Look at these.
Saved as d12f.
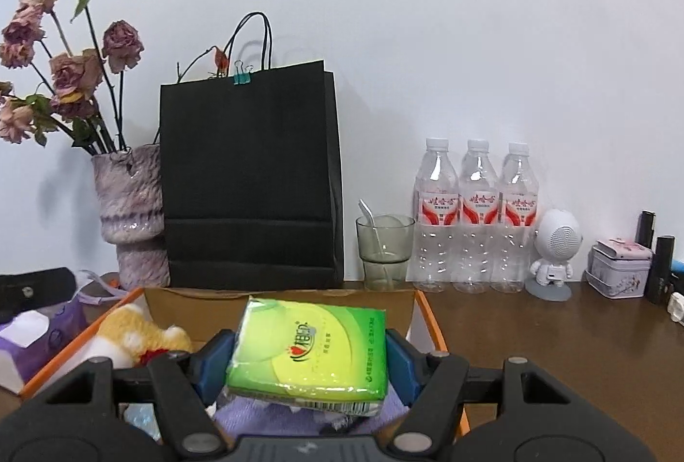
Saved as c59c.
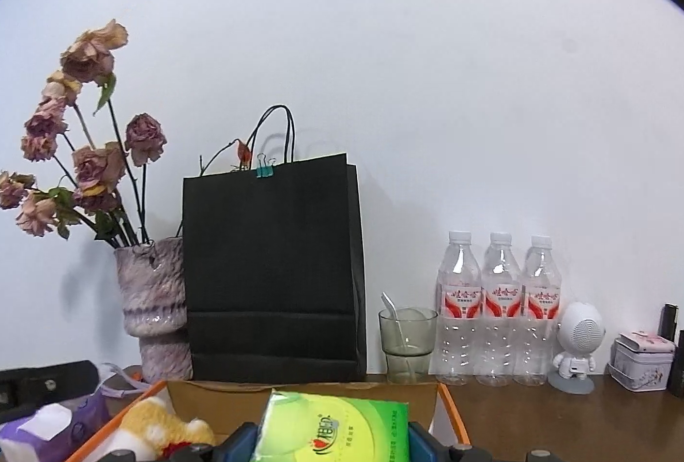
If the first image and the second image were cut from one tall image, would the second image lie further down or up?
Up.
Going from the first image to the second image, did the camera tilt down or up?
Up.
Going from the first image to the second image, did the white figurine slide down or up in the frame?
Down.
